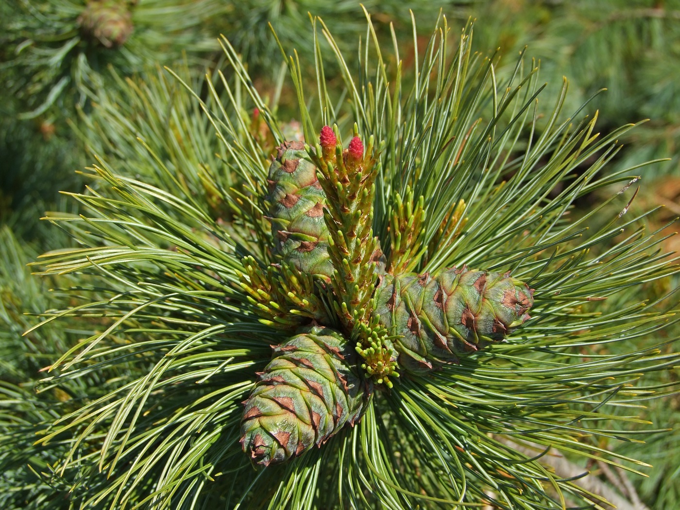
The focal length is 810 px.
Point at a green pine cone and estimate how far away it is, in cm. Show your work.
Pixel: (450, 314)
Endpoints: (382, 323), (532, 300)
Size in pixels = sqrt((532 - 382)**2 + (323 - 300)**2) = 152 px
True size ~ 8.8 cm
Distance = focal length * true size / size in pixels = 810 * 8.8 / 152 = 46.9 cm
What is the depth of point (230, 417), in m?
0.529
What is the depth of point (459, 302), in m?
0.465
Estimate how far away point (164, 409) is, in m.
0.558
